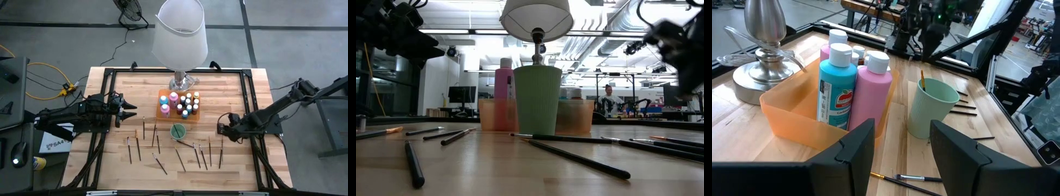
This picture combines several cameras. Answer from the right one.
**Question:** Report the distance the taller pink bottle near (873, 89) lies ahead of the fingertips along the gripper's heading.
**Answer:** The taller pink bottle near (873, 89): 12.6 cm.

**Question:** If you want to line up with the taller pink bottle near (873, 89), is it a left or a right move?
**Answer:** I'm going with left.

